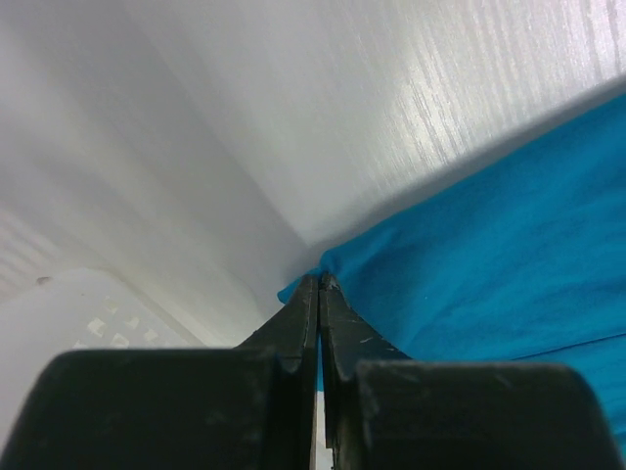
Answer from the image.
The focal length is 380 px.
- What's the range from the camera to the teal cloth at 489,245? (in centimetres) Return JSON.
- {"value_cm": 14.1}
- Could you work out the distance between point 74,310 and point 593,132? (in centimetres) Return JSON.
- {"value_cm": 18.0}
